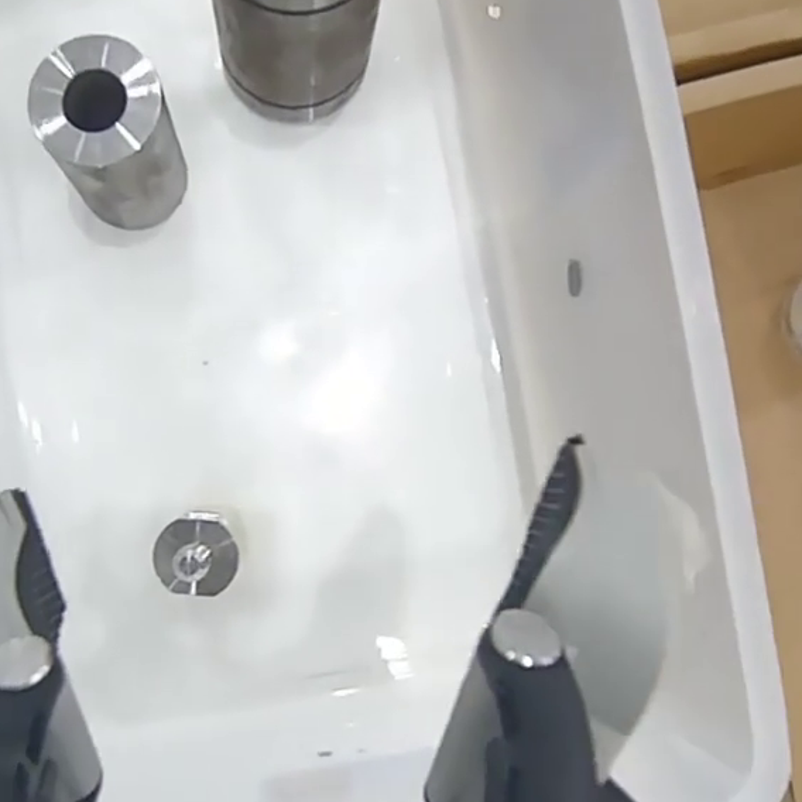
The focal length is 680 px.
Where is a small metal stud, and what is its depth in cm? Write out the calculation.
Location: (195, 557)
Edge pixels: (153, 555), (239, 555)
Size in the image = 239 - 153 = 86 px
Actual size ≈ 2.5 cm
Distance from the camera = focal length * actual size / size in the image = 680 * 2.5 / 86 = 19.8 cm
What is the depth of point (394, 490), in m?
0.24
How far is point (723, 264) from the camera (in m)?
0.23
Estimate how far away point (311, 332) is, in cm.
23.4
